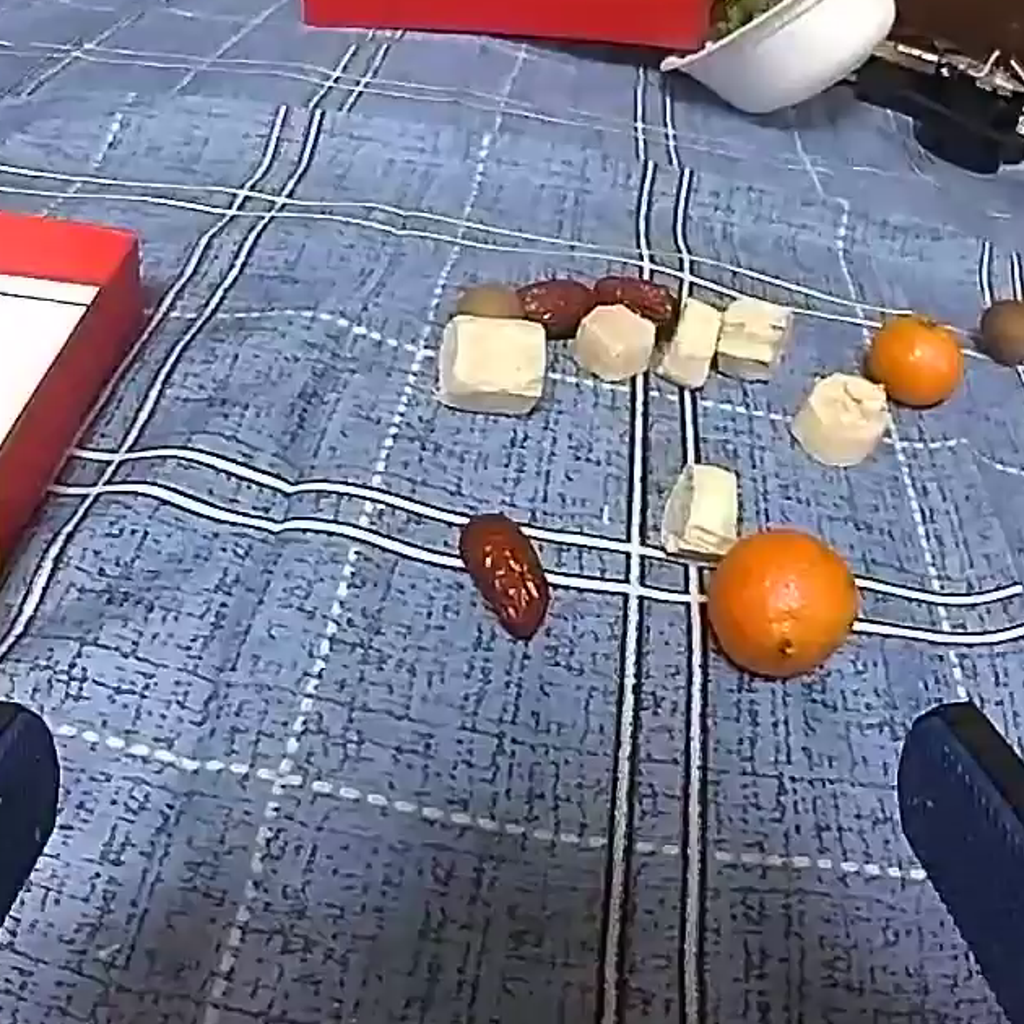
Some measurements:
A grasp on the orange located at [777, 590] requires a jaw opening of about 3.4 cm.
From the viewpoint of this photo, the woven blue checked cloth located at [452, 1002] is 15.9 cm away.
The Euclidean distance from the woven blue checked cloth located at [452, 1002] to the orange located at [777, 590] measures 11.2 cm.
